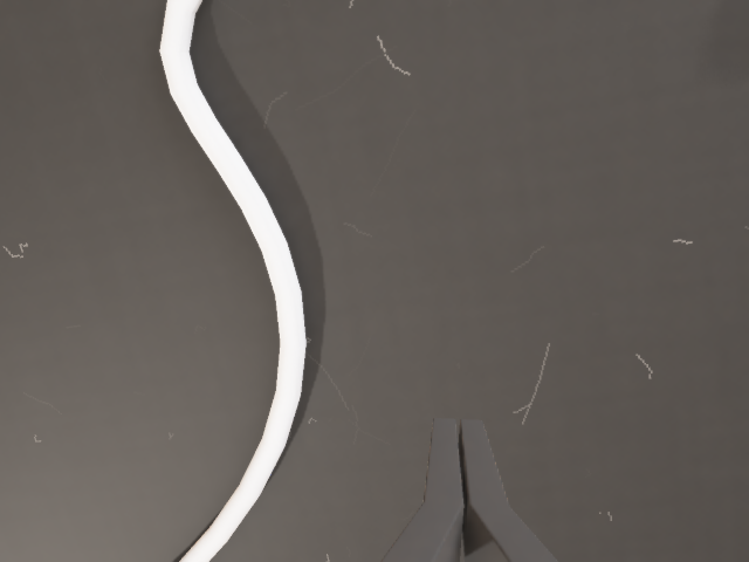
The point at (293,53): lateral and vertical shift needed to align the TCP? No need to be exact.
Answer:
Jog 35mm left and 67mm up.
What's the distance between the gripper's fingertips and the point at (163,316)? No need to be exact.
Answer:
84mm.
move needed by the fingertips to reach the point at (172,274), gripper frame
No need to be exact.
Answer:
Roughly 66mm left, 16mm up and 46mm forward.
